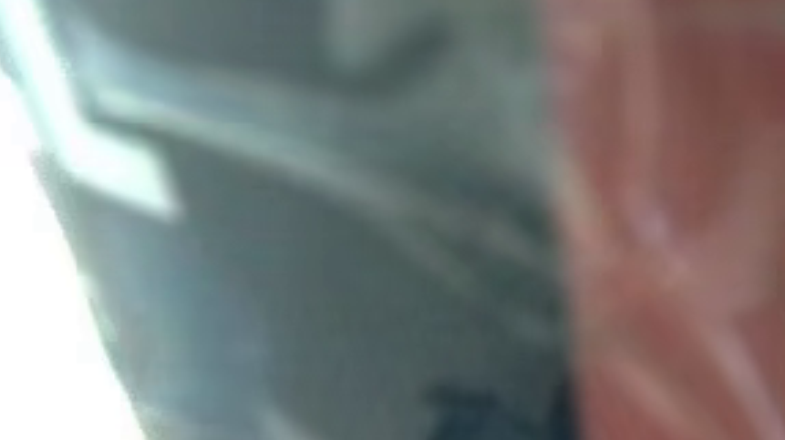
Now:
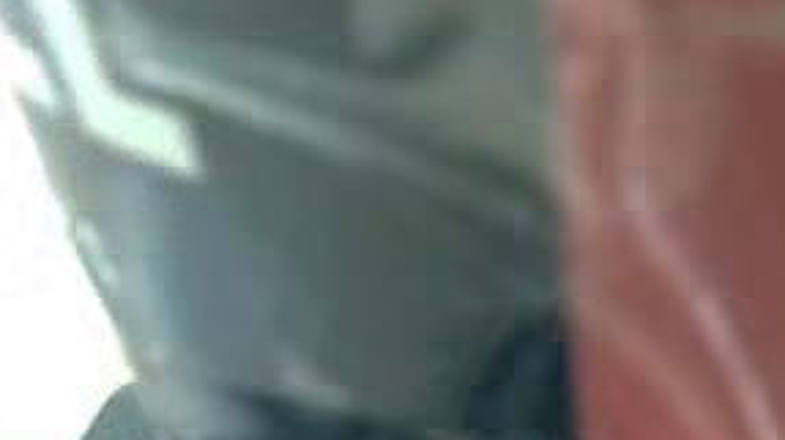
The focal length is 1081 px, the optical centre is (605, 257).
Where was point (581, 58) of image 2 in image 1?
moved
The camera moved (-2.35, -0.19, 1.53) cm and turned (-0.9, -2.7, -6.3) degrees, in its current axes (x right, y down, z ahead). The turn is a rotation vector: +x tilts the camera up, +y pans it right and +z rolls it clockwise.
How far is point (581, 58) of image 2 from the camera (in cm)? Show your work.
In image 1: it moved, so can't triangulate
Depth ≈ 5.2 cm
